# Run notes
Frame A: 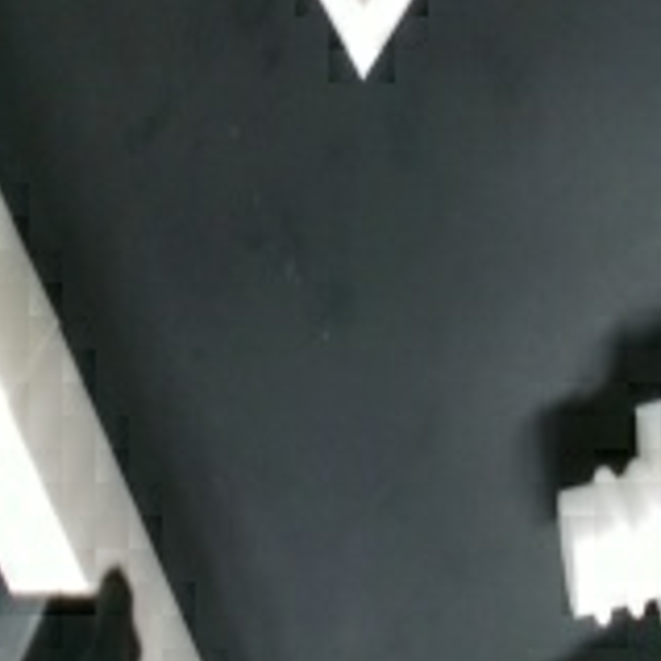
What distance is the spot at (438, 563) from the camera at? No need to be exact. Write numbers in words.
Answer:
twenty-one centimetres
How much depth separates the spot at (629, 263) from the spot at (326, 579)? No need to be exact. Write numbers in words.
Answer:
three centimetres
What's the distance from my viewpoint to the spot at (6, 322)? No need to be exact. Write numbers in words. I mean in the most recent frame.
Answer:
nineteen centimetres
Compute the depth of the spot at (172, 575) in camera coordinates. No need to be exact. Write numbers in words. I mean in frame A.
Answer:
twenty-two centimetres
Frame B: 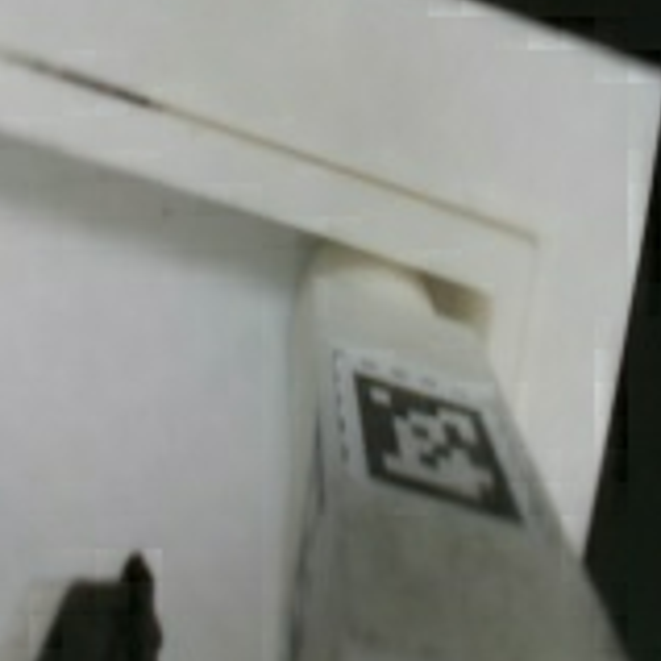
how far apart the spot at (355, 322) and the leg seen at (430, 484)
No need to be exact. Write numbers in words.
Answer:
three centimetres
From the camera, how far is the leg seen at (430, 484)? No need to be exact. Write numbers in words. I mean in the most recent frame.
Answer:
eight centimetres
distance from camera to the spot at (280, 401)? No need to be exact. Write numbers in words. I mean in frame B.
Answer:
fifteen centimetres
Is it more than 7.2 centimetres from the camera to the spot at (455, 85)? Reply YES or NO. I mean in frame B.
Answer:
YES
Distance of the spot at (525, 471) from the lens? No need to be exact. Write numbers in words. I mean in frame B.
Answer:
nine centimetres
